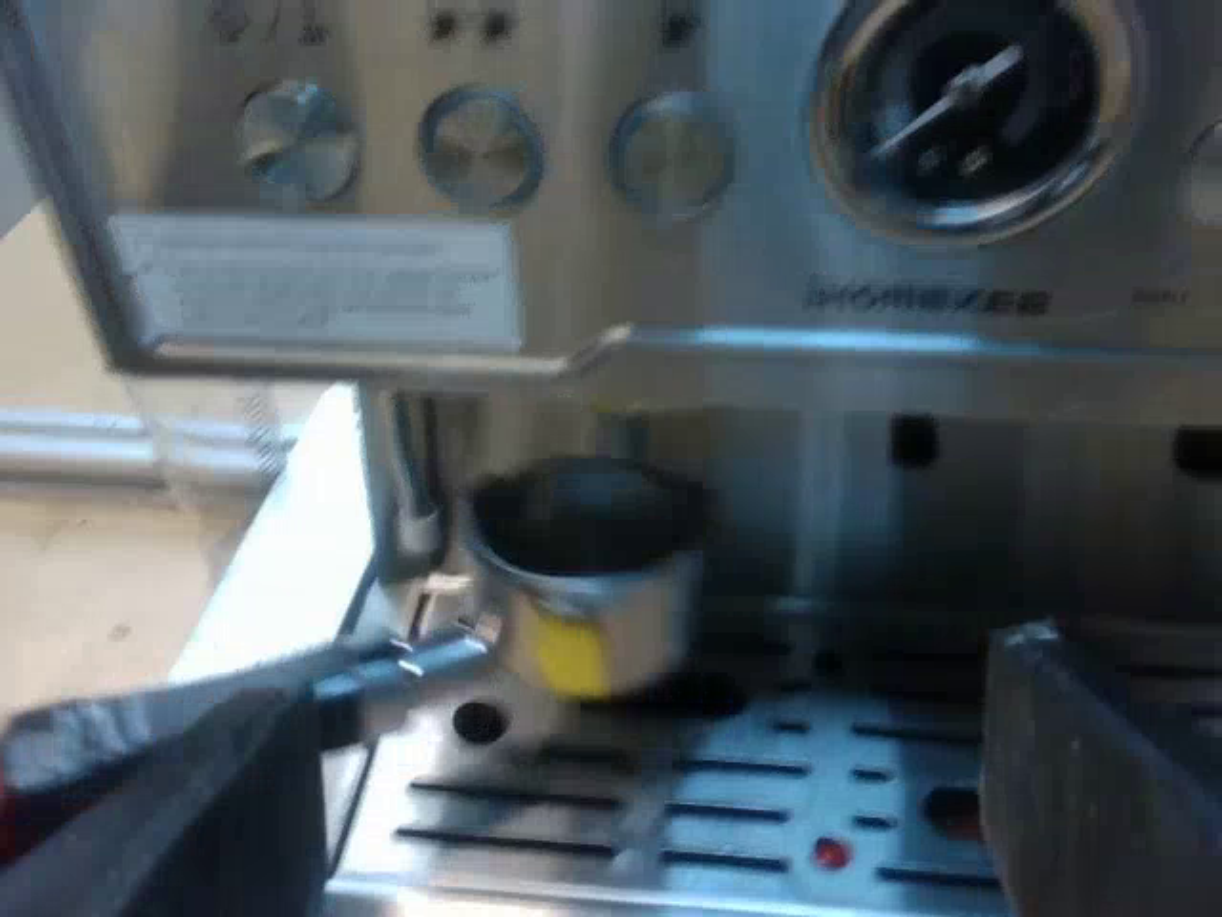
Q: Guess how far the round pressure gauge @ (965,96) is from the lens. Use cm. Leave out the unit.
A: 17.4
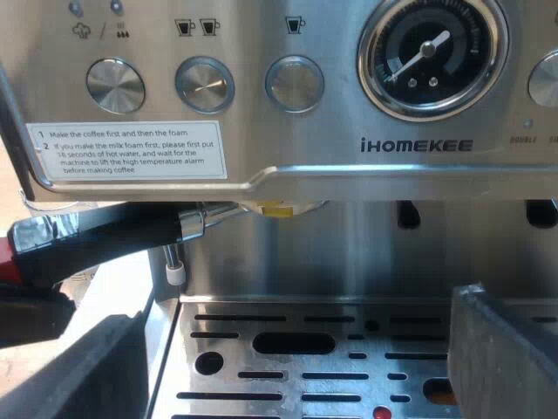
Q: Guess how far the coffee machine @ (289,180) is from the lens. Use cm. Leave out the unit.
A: 20.4
